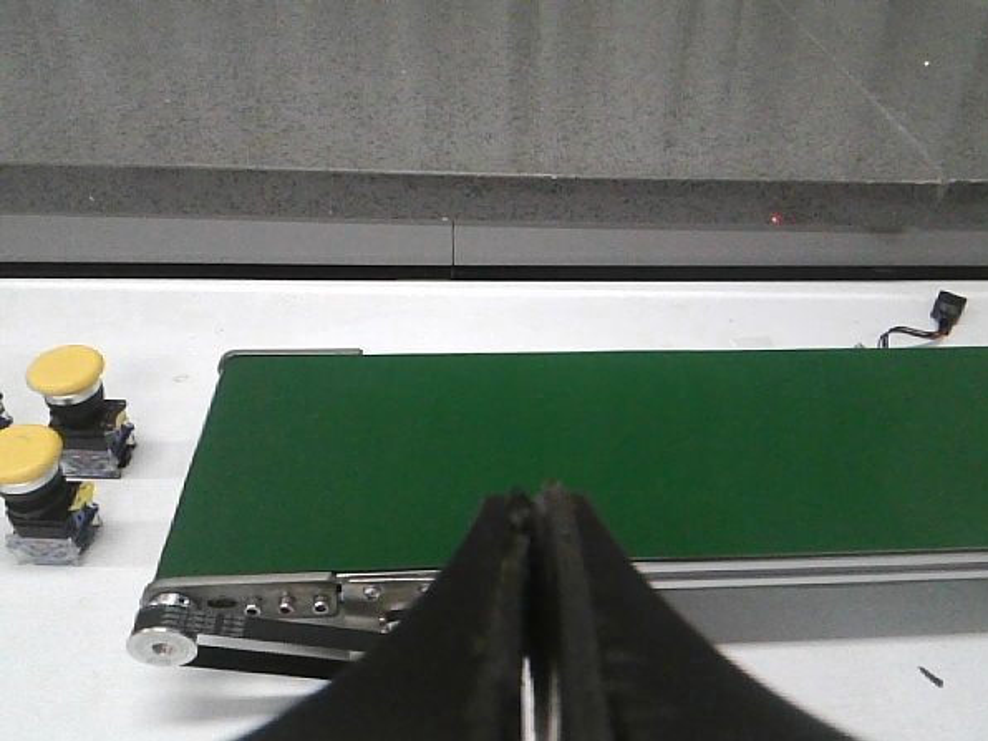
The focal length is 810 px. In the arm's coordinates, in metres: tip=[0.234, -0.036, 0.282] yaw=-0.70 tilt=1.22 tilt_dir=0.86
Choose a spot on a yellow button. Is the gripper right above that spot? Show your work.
Yellow button: pixel (68, 368)
Going straight down, the gripper lands: below the image
Offset right in the image ≈ -0.230 m
Offset up in the image ≈ 0.264 m
Image right, in the arm's axes = (cos(yaw), sin(yaw)) = (cos(-0.70), sin(-0.70)) = (0.765, -0.644)
Image up, in the arm's axes = (-sin(yaw), cos(yaw)) = (0.644, 0.765)
Move = offset right × image right + offset up × image up = -0.230 × (0.765, -0.644) + 0.264 × (0.644, 0.765) = (-0.006, 0.350) m
New position = tip + move = (0.234, -0.036) + (-0.006, 0.350) = (0.228, 0.314) m
Length of the move = √((-0.006)² + 0.350²) = 0.350 m
Lined up (within 0.02 m)? 0.350 ≥ 0.02, so no
